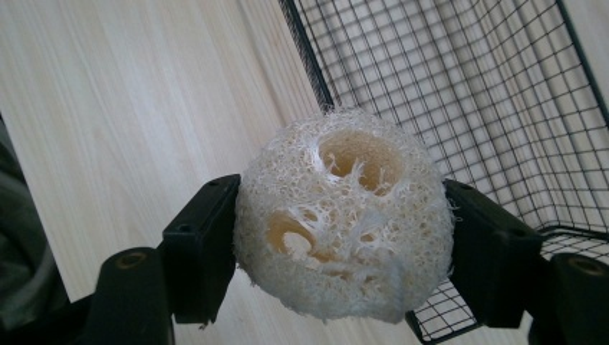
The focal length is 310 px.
Measured from the camera, the loofah sponge located at <342, 216> is 0.077 m away.
The segment joining the loofah sponge located at <342, 216> and the basket located at <461, 108> has a length of 0.220 m.
Of the basket located at <461, 108> and pixel <132, 259>, the lower depth value goes to pixel <132, 259>.
